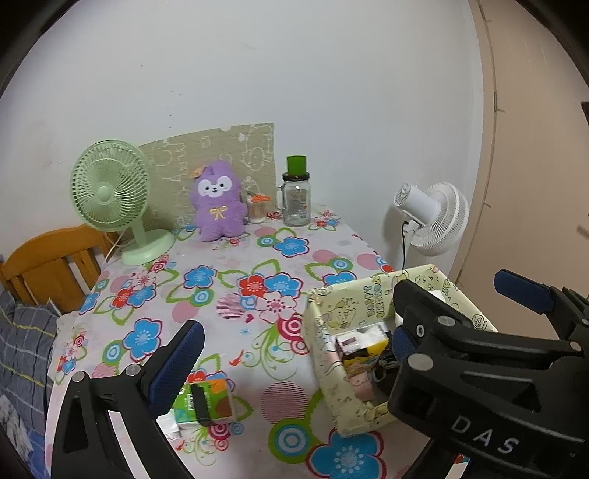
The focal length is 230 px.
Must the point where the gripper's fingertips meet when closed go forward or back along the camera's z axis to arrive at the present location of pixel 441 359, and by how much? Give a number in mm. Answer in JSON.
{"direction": "back", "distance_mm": 79}

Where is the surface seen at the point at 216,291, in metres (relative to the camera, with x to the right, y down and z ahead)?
(-0.151, 0.064, 0.404)

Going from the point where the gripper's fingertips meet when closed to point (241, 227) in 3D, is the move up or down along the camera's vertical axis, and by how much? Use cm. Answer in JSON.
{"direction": "up", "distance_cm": 11.5}

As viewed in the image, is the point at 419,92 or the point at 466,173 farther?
the point at 466,173

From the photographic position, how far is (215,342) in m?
0.31

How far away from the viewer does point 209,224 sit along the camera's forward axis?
54.7cm

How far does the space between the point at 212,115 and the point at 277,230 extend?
390mm

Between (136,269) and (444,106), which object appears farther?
(444,106)

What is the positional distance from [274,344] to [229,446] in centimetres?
16.2

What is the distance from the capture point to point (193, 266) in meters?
0.48

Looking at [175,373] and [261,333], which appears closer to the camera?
[175,373]

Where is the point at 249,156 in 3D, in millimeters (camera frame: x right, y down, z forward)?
(-142, -301, 620)

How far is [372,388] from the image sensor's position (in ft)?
0.74

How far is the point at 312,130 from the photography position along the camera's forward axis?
0.63 m

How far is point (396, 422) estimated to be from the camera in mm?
196

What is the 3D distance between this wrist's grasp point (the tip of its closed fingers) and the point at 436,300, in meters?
0.08

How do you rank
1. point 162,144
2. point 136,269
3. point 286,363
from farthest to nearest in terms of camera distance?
point 162,144 → point 136,269 → point 286,363

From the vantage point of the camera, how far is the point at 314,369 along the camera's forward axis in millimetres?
273

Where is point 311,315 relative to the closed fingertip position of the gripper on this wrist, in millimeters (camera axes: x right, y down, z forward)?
(16, 27, 106)

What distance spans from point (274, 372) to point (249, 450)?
0.11 m

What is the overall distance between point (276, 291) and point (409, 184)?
0.58m

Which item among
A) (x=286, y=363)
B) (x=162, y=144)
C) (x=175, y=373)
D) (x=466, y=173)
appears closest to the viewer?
(x=175, y=373)

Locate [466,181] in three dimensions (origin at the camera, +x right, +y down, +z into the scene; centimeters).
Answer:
(90.3, -40.6, 90.6)

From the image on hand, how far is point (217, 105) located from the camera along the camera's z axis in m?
0.51

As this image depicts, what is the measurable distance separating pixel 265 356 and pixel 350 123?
71.1cm

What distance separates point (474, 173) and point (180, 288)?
140.4 centimetres

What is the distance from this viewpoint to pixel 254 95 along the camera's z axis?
0.52 m
